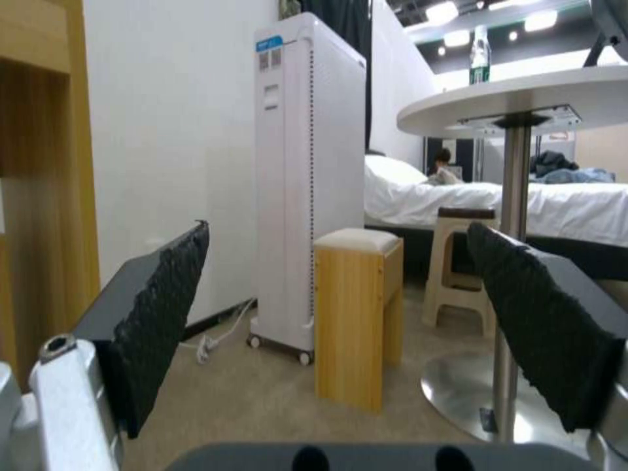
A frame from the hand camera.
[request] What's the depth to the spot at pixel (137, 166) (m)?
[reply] 1.33
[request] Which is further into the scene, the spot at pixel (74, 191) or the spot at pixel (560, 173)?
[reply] spot at pixel (560, 173)
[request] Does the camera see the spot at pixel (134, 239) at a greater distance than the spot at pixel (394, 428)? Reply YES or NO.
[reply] YES
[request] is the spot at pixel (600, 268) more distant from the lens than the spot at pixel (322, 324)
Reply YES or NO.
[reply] YES
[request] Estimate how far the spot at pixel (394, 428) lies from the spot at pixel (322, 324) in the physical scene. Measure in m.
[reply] 0.34
